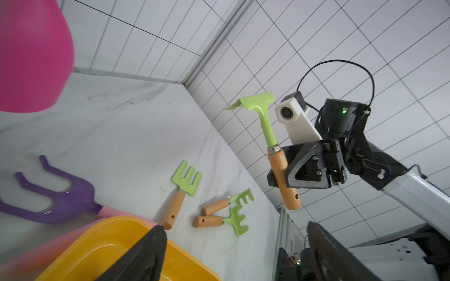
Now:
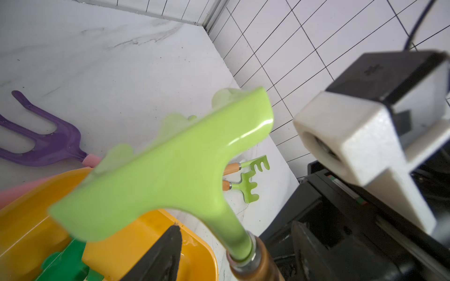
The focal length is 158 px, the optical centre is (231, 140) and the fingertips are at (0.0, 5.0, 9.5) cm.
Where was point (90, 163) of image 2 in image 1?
[105, 214]
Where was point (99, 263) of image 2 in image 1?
out of view
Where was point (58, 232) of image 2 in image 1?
out of view
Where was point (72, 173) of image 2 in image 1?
[103, 223]
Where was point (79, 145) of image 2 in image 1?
[93, 199]
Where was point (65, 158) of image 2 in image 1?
[81, 212]
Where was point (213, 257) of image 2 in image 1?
[218, 279]
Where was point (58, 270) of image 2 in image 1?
out of view
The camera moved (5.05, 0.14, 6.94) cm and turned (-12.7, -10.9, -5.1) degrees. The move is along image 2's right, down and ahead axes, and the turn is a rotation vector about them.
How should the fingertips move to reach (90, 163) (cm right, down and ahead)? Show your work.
In image 1: (105, 214)
Lens distortion: small
Without the rotation = (105, 214) rotated by (12.7, 10.9, 5.1) degrees = (150, 161)
Shift in x = 150 - 90 = 60 px
Pixels from centre = 150 - 231 = -81 px
Depth = (focal length * move right - pixels from centre * move ahead) / shift = (158 * 5.05 - (-81) * 6.94) / 60 = (797.9 - (-562.14)) / 60 = 1360.04 / 60 = 22.7 cm
Right of the camera: about -20.5 cm
Down from the camera: about 3.0 cm
From the fingertips = (right, down, depth) - fingertips = (-20.5, 3.0, 22.7) - (0.0, 5.0, 9.5) = (-20.5, -2.0, 13.2) cm
Between the fingers? no
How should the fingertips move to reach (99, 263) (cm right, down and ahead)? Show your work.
In image 1: out of view, so can't triangulate
Depth by eye: about 20.4 cm
Right of the camera: about -17.2 cm
Down from the camera: about 14.9 cm
From the fingertips = (right, down, depth) - fingertips = (-17.2, 14.9, 20.4) - (0.0, 5.0, 9.5) = (-17.2, 9.9, 10.9) cm
Between the fingers? no
